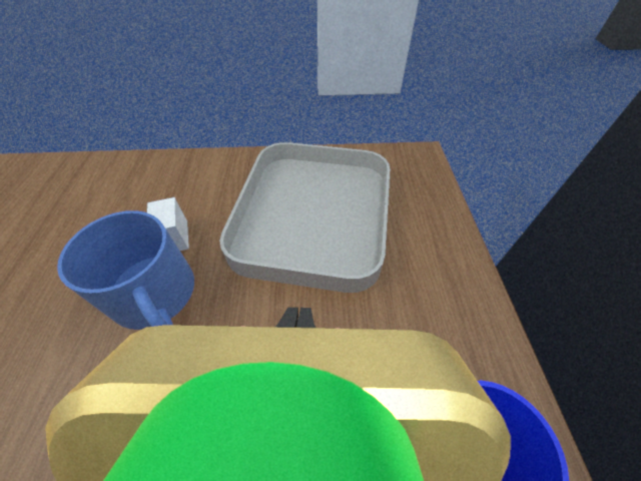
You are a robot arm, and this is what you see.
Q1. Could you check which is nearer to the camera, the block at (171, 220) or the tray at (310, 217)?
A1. The block.

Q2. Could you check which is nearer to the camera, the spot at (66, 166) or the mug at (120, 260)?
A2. The mug at (120, 260).

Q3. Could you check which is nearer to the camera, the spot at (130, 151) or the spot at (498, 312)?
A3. The spot at (498, 312).

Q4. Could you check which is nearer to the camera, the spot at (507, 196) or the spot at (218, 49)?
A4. The spot at (507, 196).

